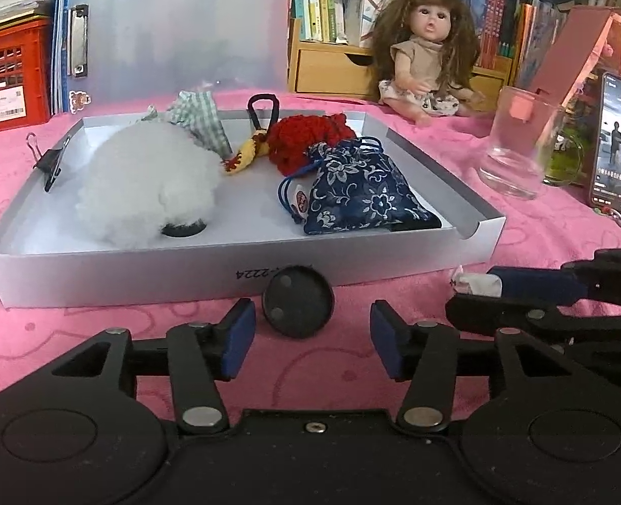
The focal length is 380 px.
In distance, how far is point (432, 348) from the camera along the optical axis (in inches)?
3.48

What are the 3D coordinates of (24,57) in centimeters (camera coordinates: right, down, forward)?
(-37.6, -24.2, 33.4)

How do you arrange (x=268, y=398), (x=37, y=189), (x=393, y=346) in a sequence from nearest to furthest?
(x=393, y=346) < (x=268, y=398) < (x=37, y=189)

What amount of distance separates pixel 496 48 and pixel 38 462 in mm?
922

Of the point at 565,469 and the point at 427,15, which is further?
the point at 427,15

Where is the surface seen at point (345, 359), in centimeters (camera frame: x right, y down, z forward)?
(1.5, 4.8, 16.3)

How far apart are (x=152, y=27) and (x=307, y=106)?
0.821 ft

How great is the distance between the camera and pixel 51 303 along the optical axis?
15.5 centimetres

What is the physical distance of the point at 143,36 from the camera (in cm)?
41.0

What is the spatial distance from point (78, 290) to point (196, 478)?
0.143m

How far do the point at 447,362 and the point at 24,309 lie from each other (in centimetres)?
19.2

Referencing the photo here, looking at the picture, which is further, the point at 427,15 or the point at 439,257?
the point at 427,15

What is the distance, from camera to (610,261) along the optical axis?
15.4 centimetres

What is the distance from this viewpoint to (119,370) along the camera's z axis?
7.4 centimetres

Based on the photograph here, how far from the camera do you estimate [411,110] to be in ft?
1.633

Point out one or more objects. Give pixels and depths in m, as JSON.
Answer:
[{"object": "black round disc", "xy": [298, 302], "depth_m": 0.166}, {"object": "lit phone", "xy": [617, 140], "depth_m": 0.318}, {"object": "doll", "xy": [427, 49], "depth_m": 0.508}, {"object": "blue floral pouch", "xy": [360, 191], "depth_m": 0.229}, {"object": "red knitted pouch", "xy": [311, 135], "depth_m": 0.285}, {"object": "white fluffy toy", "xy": [147, 188], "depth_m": 0.197}]

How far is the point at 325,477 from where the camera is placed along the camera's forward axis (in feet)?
0.163

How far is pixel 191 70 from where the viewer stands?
466 millimetres
